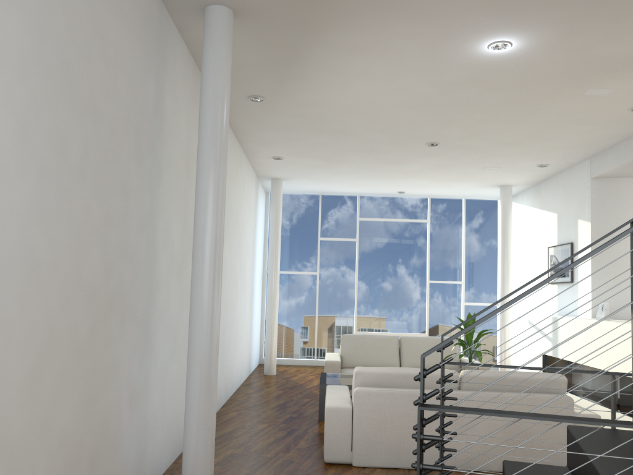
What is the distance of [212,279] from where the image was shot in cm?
262

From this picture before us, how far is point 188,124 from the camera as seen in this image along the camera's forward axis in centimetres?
329

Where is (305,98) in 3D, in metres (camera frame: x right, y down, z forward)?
(-0.08, -1.11, 3.96)

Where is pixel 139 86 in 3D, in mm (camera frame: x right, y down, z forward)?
(-777, -723, 2403)

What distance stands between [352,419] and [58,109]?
231 centimetres

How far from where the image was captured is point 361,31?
2934 millimetres

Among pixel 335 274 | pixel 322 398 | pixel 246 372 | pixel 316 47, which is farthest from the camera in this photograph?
pixel 335 274

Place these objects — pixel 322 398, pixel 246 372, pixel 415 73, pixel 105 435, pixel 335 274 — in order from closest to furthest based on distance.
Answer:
1. pixel 105 435
2. pixel 415 73
3. pixel 322 398
4. pixel 246 372
5. pixel 335 274

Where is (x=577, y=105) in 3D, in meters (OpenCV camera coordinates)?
(1.88, -1.05, 3.94)

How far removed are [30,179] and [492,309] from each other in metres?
7.07

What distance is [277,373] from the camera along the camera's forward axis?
6729mm

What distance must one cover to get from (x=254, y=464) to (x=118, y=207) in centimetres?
176

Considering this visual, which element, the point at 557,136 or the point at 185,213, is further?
the point at 557,136

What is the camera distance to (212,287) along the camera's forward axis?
2618mm

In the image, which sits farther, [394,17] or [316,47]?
[316,47]

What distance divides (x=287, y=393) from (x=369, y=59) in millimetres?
3397

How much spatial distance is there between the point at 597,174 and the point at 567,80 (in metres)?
2.06

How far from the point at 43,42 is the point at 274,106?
266 centimetres

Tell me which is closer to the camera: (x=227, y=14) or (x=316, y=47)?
(x=227, y=14)

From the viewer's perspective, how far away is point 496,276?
774cm

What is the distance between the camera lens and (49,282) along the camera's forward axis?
5.44 feet

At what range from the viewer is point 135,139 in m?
2.38

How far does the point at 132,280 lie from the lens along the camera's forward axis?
7.84 feet
